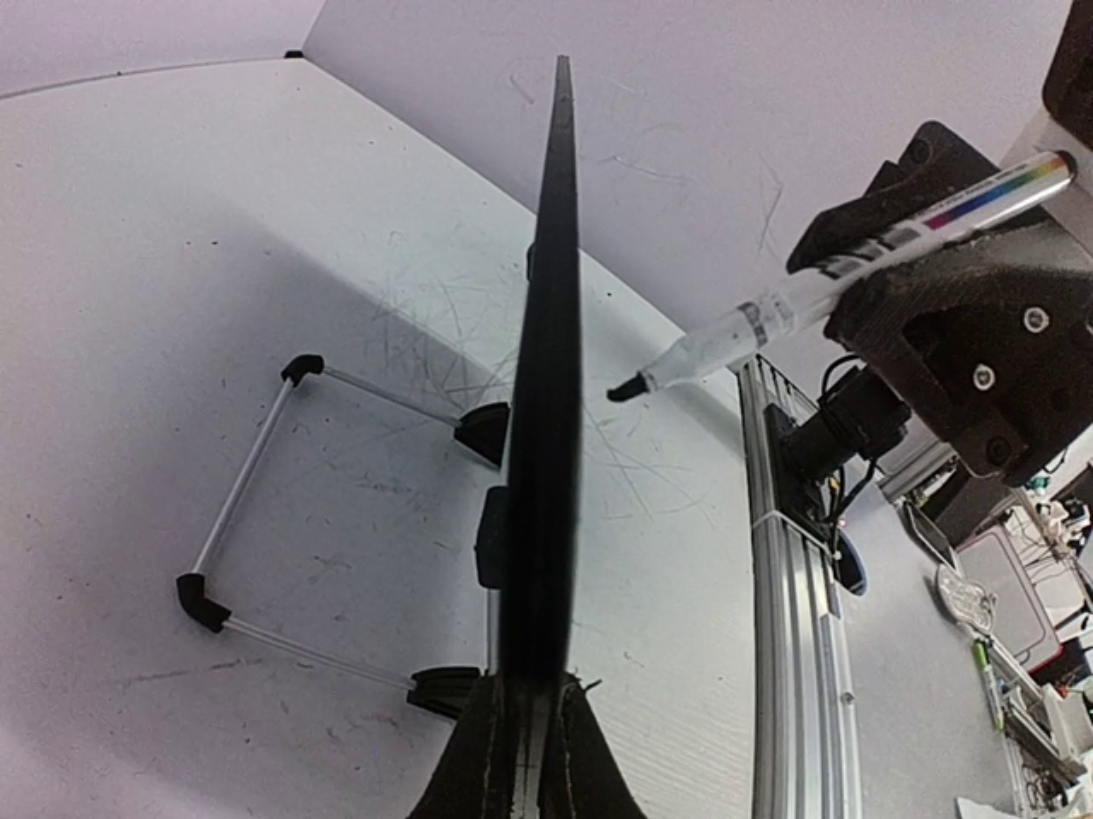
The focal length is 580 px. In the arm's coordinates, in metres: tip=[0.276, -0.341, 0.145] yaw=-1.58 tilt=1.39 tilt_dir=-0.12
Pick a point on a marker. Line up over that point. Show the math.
Marker: pixel (783, 311)
Where the gripper would land: (322, 802)
Error right in the picture ≈ 0.012 m
Error up in the picture ≈ 0.046 m
Picture right, in the arm's axes = (cos(yaw), sin(yaw)) = (cos(-1.58), sin(-1.58)) = (-0.009, -1.000)
Picture up, in the arm's axes = (-sin(yaw), cos(yaw)) = (1.000, -0.009)
Move = error right × picture right + error up × picture up = 0.012 × (-0.009, -1.000) + 0.046 × (1.000, -0.009) = (0.046, -0.012) m
New position = tip + move = (0.276, -0.341) + (0.046, -0.012) = (0.322, -0.353) m
Distance to move = √(0.046² + (-0.012)²) = 0.048 m
Lined up to begin with (within 0.02 m)? 0.048 ≥ 0.02, so no
